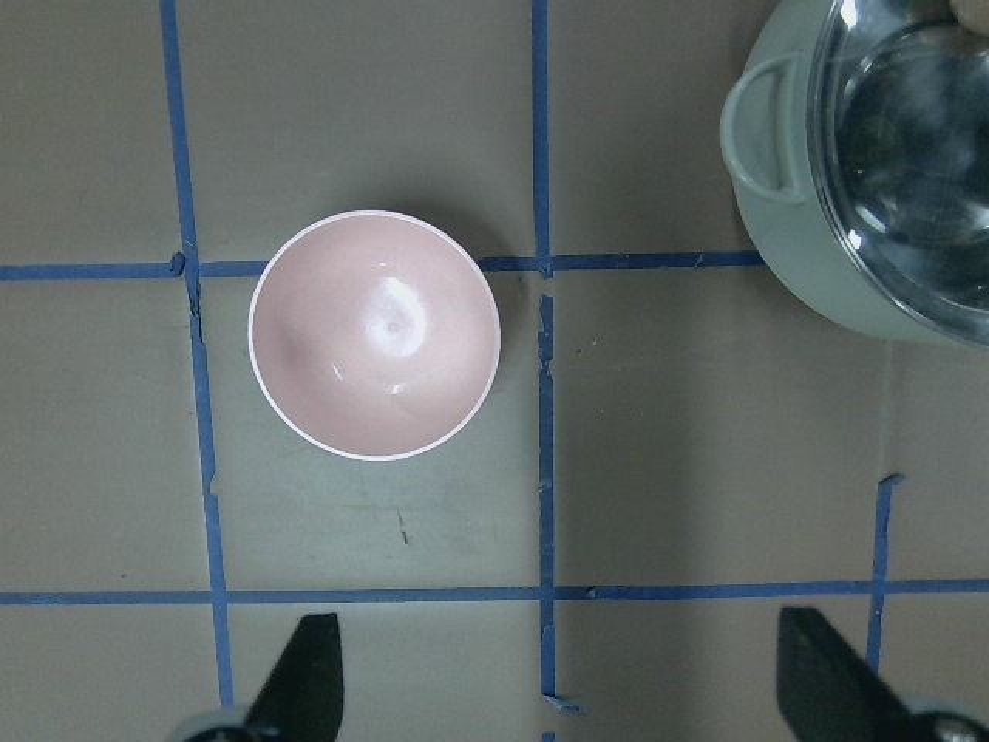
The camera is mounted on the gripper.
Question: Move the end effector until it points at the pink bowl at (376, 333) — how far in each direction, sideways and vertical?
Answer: Left: 3.8 in and up: 1.9 in.

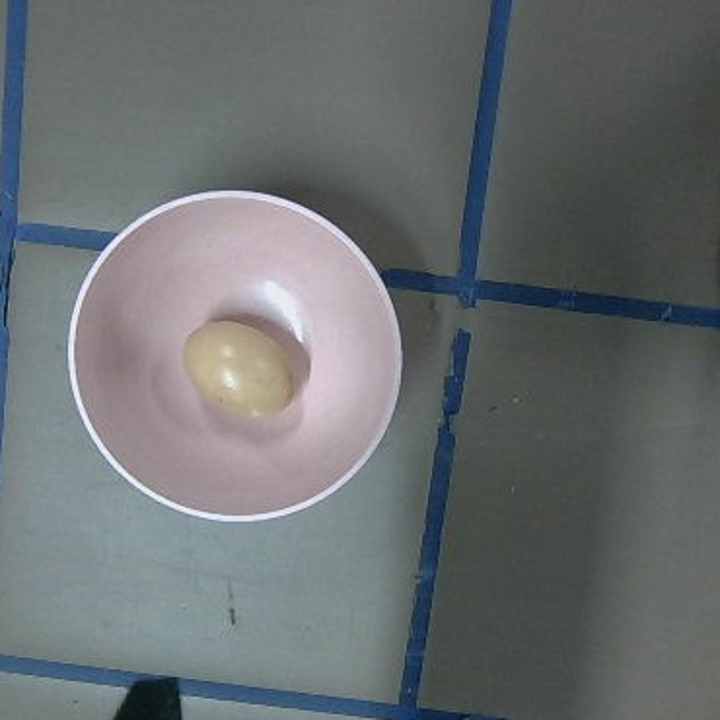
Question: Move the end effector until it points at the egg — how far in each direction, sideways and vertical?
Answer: Left: 3.4 in and up: 1.3 in.

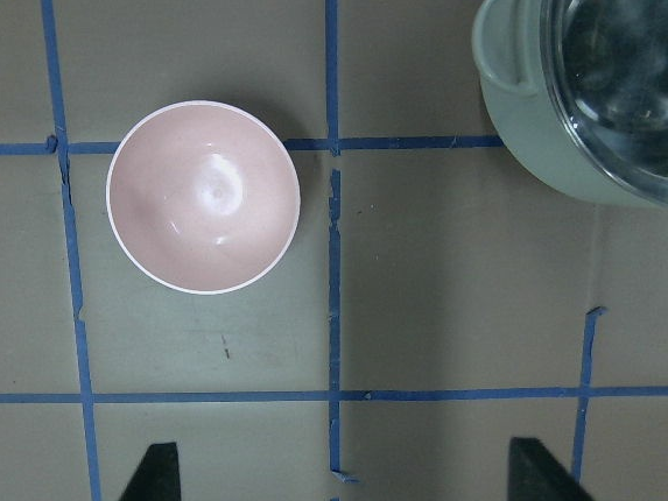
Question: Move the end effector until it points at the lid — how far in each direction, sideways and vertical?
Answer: Right: 8.6 in and up: 8.1 in.

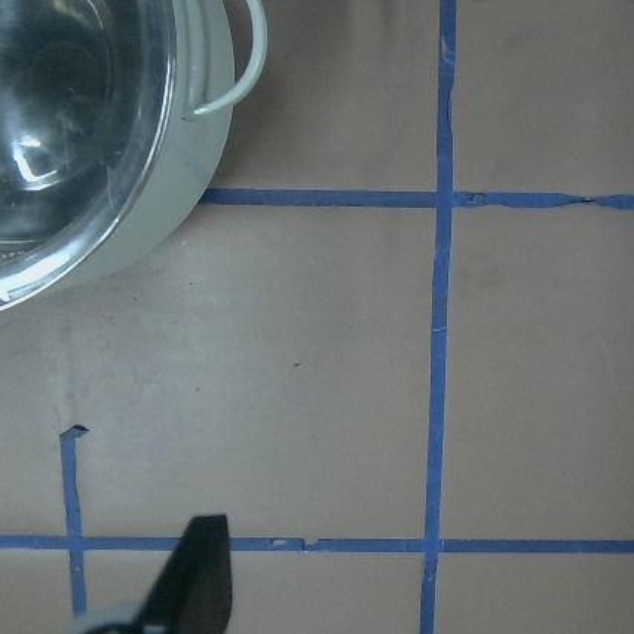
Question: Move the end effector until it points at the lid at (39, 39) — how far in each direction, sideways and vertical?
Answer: Left: 7.9 in and up: 6.4 in.

